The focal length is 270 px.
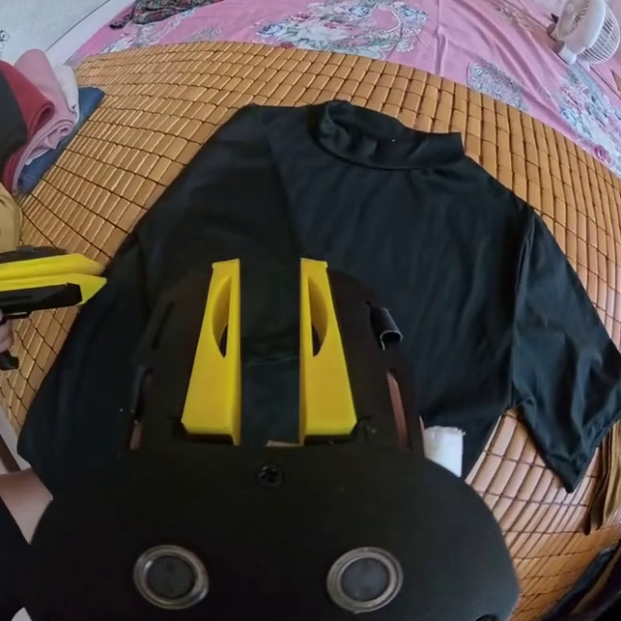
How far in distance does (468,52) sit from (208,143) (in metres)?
0.508

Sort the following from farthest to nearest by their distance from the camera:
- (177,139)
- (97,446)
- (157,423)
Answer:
(177,139)
(97,446)
(157,423)

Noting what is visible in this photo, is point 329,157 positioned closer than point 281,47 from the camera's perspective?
Yes

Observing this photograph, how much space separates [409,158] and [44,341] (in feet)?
1.687

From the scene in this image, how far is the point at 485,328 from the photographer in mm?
237

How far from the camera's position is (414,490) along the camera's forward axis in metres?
0.050

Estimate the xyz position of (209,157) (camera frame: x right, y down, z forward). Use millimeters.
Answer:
(-122, -185, 282)

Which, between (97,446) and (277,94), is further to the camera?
(277,94)

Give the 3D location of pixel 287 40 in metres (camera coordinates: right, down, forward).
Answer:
(-0.024, -0.489, 0.338)

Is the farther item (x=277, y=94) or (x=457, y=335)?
(x=277, y=94)

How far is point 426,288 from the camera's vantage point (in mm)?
249

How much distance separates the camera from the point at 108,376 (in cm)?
24.4

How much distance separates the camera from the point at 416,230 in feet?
0.846

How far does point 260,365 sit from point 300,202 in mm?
169

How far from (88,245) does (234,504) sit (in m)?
0.378

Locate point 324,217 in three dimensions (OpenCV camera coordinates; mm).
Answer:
(15, -93, 266)

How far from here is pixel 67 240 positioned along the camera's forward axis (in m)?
0.279

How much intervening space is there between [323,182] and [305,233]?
0.064 meters

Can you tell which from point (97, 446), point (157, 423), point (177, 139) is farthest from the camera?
point (177, 139)

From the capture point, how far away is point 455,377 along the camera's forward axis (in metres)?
0.233

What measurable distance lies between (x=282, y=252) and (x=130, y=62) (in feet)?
2.130

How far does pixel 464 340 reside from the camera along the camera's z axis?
23.8cm

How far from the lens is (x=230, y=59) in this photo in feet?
1.079
